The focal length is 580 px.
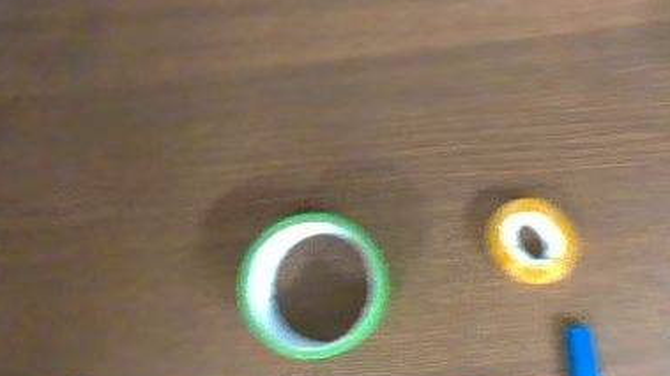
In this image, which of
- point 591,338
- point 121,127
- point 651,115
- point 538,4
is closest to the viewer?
point 591,338

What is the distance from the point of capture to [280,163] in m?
0.429

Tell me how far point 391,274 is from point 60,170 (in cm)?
26.5

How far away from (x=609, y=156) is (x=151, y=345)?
1.147ft

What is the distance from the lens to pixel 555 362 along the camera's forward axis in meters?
0.365

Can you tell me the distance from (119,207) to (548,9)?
13.87 inches

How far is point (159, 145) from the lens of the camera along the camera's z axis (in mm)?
448

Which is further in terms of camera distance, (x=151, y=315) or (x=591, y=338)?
(x=151, y=315)

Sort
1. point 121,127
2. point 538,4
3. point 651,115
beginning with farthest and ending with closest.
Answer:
point 121,127
point 538,4
point 651,115

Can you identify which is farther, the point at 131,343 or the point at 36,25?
the point at 36,25

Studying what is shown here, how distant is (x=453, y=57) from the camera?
423 millimetres

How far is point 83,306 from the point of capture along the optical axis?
0.431m

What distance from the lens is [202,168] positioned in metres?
0.438

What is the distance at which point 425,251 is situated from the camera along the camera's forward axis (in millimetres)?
396

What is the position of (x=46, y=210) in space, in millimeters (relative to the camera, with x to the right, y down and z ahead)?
(-215, 18, 453)

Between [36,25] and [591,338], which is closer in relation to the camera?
[591,338]

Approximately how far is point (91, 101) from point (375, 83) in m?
0.222

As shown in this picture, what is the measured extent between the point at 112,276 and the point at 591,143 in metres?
0.358

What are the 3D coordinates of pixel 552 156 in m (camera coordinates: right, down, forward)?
(0.154, -0.023, 0.394)

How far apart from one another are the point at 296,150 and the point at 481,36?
0.162 metres

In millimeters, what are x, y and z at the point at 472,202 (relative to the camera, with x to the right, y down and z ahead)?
(97, 10, 398)

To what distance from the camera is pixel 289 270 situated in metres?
0.409

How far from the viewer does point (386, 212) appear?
1.335 feet
